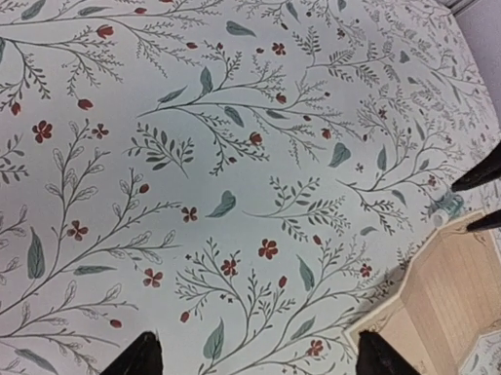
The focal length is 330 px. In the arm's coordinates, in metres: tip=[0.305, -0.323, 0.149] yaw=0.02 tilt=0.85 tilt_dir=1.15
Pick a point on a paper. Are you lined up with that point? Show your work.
Paper: at (452, 301)
Going straight down, the gripper lands at: (170, 309)
Gap right in the image ≈ 0.329 m
Gap up in the image ≈ -0.017 m, ignoring height (the point only appears above the landing spot because of the viewpoint)
Image right, in the arm's axes = (cos(yaw), sin(yaw)) = (cos(0.02), sin(0.02)) = (1.000, 0.020)
Image up, in the arm's axes = (-sin(yaw), cos(yaw)) = (-0.020, 1.000)
Move = gap right × image right + gap up × image up = 0.329 × (1.000, 0.020) + (-0.017) × (-0.020, 1.000) = (0.329, -0.010) m
Goal = tip + move = (0.305, -0.323) + (0.329, -0.010) = (0.634, -0.333) m
Distance to move = √(0.329² + (-0.010)²) = 0.329 m
Lined up (within 0.02 m)? 0.329 ≥ 0.02, so no
